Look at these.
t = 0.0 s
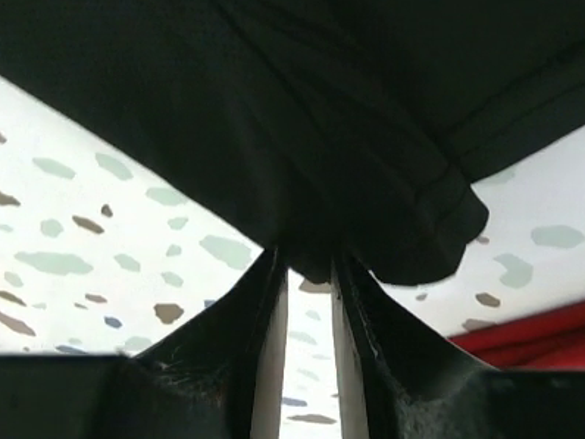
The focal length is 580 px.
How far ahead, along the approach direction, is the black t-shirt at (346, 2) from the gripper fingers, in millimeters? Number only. 14
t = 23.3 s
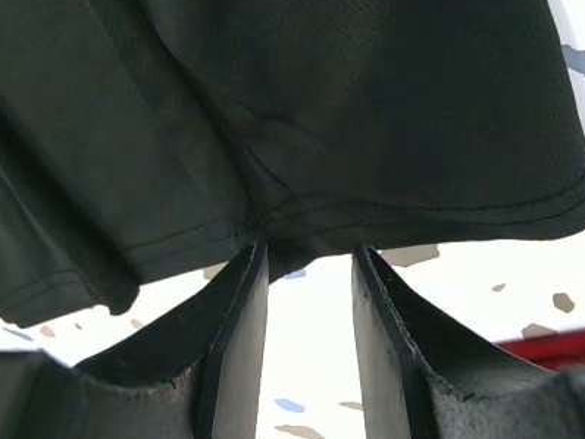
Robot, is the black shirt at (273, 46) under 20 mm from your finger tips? no
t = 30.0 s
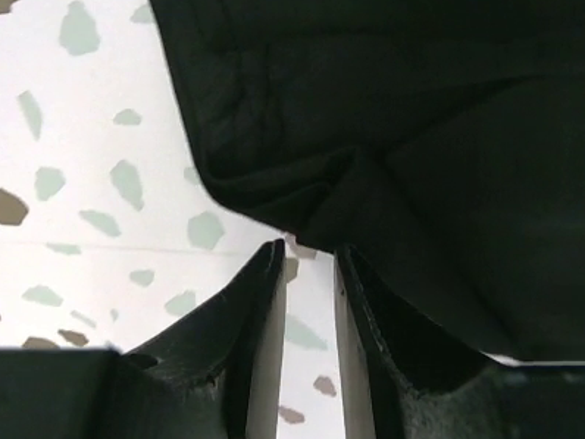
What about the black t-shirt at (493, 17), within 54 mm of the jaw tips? no
